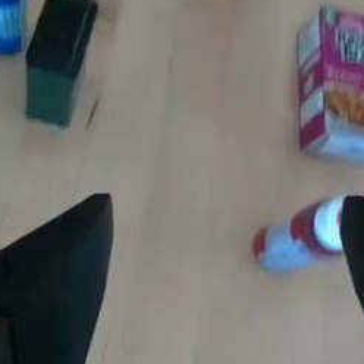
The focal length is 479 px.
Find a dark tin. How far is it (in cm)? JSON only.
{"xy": [61, 53], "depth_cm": 27.4}
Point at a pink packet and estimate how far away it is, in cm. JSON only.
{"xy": [351, 79], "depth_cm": 38.2}
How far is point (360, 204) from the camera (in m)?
0.10
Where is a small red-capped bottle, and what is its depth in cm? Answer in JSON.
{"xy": [298, 234], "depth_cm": 29.1}
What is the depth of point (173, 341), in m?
0.31
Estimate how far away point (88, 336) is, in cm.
9.0
